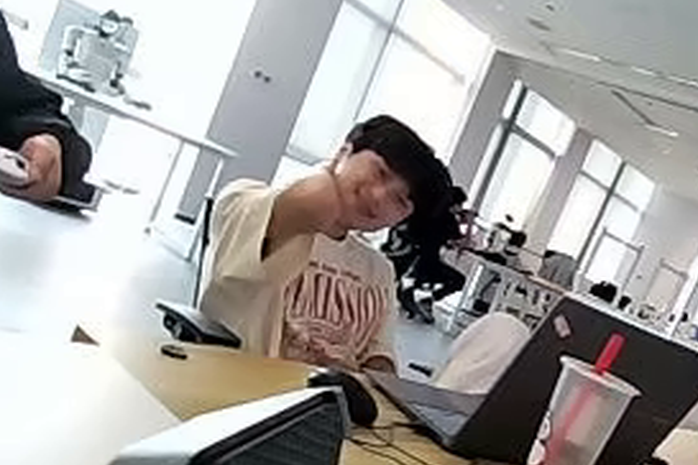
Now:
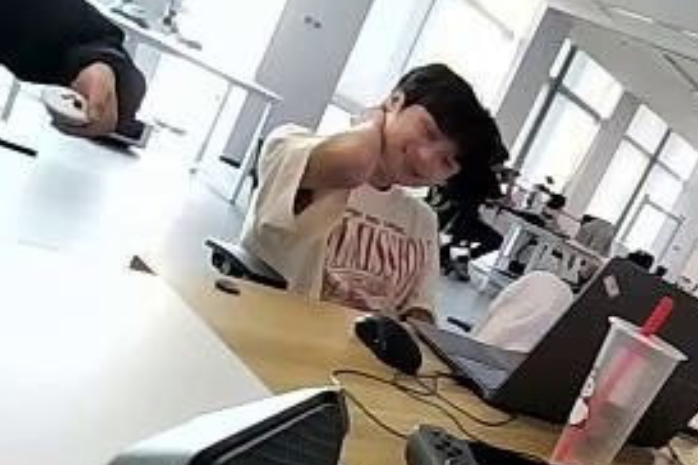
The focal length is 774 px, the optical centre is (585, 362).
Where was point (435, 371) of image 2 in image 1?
[392, 422]
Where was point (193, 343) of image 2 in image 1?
[138, 414]
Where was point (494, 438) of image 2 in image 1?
out of view
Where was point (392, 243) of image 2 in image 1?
[350, 292]
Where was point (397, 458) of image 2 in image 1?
out of view
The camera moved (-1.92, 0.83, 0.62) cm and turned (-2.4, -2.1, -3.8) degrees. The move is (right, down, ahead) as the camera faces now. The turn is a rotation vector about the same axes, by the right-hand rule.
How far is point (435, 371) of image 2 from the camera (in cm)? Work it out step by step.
In image 1: (392, 422)
Lens distortion: small
Without the rotation = (392, 422) rotated by (2.4, 2.1, 3.8) degrees = (420, 377)
Shift in x = 420 - 435 = -15 px
Pixels from centre = 420 - 585 = -165 px
Depth = (focal length · move right - pixels from centre · move ahead) / shift = (774 · (-1.92) - (-165) · 0.62) / (-15) = (-1486.08 - (-102.3)) / (-15) = -1383.78 / (-15) = 92.3 cm
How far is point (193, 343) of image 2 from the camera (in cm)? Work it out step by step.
In image 1: (138, 414)
Lens distortion: small
Without the rotation = (138, 414) rotated by (2.4, 2.1, 3.8) degrees = (174, 353)
Shift in x = 174 - 193 = -19 px
Pixels from centre = 174 - 585 = -411 px
Depth = (focal length · move right - pixels from centre · move ahead) / shift = (774 · (-1.92) - (-411) · 0.62) / (-19) = (-1486.08 - (-254.82)) / (-19) = -1231.26 / (-19) = 64.8 cm
